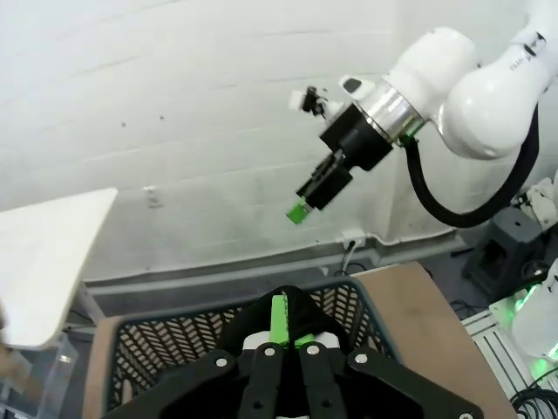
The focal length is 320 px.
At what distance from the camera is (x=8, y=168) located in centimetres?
119.9

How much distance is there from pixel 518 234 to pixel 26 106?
2480mm

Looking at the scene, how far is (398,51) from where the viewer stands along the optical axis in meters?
1.242

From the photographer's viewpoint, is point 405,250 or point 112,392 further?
point 405,250

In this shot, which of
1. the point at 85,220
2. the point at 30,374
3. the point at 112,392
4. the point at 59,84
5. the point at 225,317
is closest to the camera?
the point at 112,392

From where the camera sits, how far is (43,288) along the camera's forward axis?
553 millimetres

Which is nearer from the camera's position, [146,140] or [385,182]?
[146,140]

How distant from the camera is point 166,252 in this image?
5.424 ft

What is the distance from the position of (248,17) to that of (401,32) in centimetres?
67.6

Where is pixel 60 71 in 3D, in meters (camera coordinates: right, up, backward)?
(-0.935, 0.598, -1.033)

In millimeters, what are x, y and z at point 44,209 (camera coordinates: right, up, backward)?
(-759, 2, -831)

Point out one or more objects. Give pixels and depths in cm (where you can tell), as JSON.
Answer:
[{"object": "black garment", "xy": [246, 324]}, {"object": "basket", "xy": [165, 353], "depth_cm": 37.7}]

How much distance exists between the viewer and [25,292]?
540mm

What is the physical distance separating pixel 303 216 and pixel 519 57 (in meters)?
0.330

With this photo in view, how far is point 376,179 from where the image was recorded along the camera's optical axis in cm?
160.8

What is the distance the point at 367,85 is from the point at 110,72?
1154 mm

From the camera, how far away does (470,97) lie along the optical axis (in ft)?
0.829

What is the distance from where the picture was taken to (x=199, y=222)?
5.180 feet
